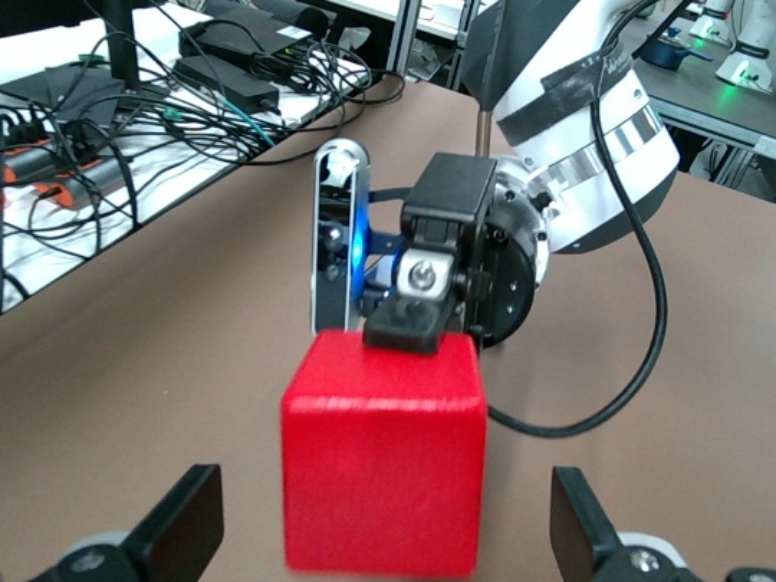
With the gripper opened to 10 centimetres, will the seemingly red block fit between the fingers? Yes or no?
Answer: Yes
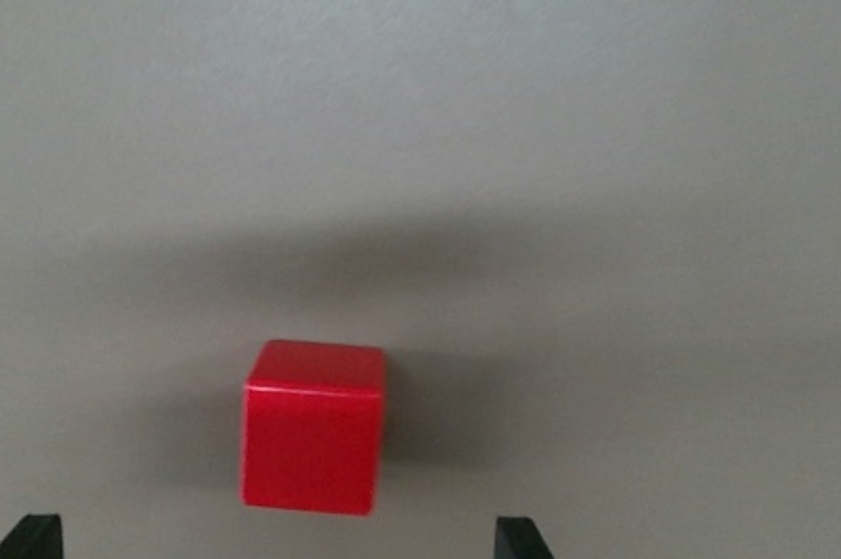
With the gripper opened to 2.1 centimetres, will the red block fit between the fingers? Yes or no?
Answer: No
